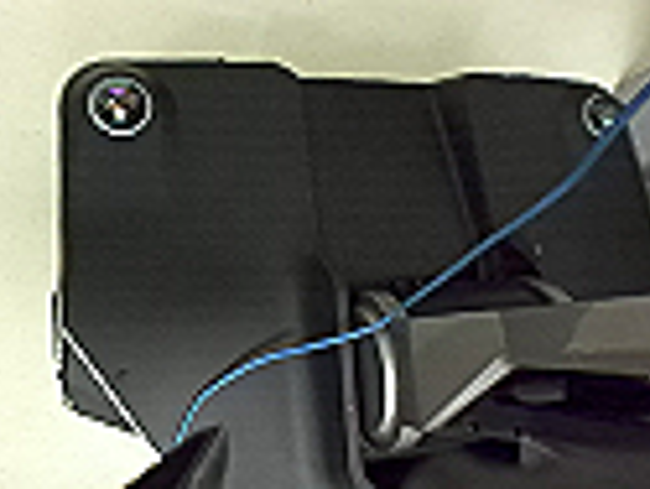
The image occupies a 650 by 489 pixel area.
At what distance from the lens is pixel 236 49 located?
29.90 inches

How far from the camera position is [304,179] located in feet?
1.44

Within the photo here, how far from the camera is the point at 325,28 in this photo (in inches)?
32.02

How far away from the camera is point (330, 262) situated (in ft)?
1.39

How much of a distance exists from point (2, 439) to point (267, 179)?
0.51 metres

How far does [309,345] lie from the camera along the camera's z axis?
1.279 ft

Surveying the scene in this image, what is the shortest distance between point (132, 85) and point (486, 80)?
39.0 centimetres

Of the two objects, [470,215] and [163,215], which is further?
[470,215]

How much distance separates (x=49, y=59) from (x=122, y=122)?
378mm

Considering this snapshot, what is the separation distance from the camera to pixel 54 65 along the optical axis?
665mm

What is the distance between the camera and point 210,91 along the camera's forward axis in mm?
435

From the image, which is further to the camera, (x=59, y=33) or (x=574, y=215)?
(x=59, y=33)

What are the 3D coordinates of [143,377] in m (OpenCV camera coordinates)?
(-0.148, 0.108, 0.373)

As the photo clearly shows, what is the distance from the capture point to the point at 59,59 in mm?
669

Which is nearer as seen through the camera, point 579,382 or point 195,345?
point 579,382

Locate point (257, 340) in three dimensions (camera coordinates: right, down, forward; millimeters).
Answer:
(-57, 81, 394)

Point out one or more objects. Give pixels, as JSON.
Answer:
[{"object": "thin blue cable", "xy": [481, 252]}]

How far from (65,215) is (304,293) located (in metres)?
0.21
